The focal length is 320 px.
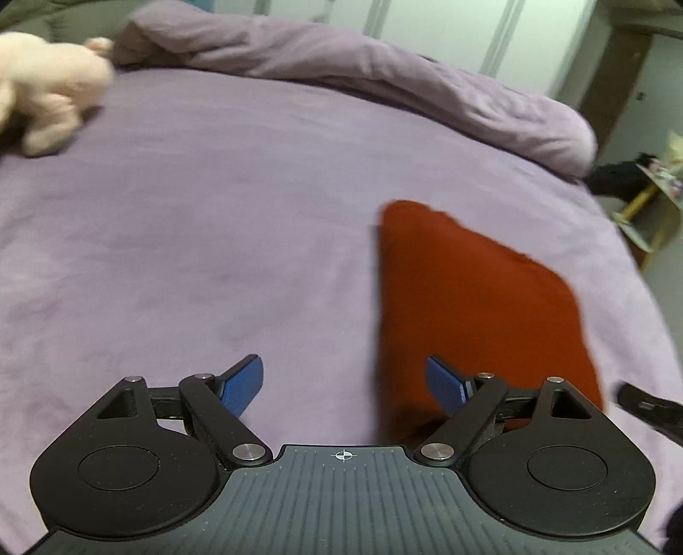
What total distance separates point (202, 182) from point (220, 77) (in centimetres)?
58.0

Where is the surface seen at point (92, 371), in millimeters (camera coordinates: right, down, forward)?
(-186, 66, 177)

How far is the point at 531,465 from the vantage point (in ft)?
0.167

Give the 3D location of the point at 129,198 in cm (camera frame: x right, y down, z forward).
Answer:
(-25.1, -10.1, 30.7)

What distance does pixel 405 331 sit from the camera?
22.1 cm

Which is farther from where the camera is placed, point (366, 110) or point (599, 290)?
point (366, 110)

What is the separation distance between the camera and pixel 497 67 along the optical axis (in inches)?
61.68

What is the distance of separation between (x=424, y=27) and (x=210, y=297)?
2.178 metres

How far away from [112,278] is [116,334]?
61mm

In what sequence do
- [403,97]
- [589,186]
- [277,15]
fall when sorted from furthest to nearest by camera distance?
[589,186]
[277,15]
[403,97]

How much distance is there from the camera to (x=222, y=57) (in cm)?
70.2

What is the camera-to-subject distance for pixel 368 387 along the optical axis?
225mm

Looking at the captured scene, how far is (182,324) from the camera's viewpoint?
22.5cm

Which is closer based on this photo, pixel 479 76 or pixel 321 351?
pixel 321 351

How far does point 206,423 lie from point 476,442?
6.7 centimetres

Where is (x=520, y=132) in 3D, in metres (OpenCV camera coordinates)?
(0.507, -0.430, 0.733)

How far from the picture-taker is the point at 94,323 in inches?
7.87

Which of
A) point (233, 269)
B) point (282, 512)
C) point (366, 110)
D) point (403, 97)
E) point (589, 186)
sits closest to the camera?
point (282, 512)

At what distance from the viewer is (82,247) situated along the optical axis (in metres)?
0.242

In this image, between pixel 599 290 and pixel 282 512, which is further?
pixel 599 290

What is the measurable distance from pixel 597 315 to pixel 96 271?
0.624m

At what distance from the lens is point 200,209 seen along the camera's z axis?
12.61 inches

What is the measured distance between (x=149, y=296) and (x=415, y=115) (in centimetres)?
77.8
